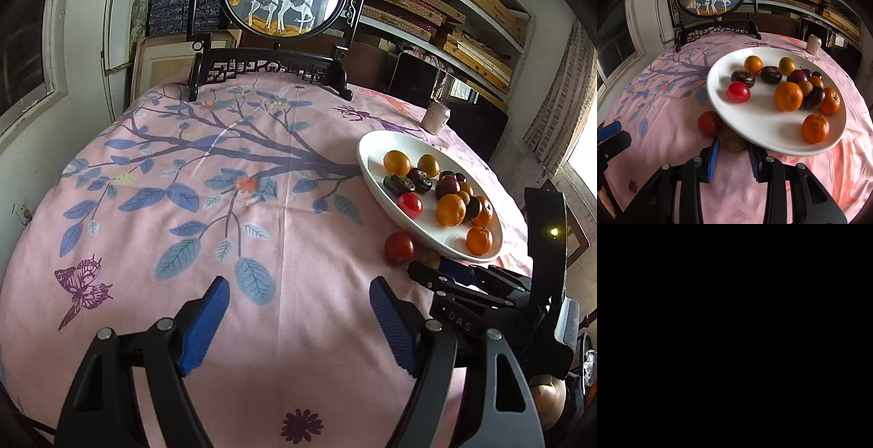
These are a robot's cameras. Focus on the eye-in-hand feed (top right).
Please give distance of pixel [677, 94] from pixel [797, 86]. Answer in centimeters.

about 20.3 cm

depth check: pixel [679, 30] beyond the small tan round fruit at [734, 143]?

yes

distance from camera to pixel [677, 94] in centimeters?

about 18.4 cm

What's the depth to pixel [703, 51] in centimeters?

about 30.9 cm

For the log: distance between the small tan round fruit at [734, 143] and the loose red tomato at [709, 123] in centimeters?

about 3.6 cm

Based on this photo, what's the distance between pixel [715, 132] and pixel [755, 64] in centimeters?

about 13.6 cm

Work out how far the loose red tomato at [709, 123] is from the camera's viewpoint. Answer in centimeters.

about 11.9 cm

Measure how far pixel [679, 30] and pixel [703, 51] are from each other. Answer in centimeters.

about 23.8 cm

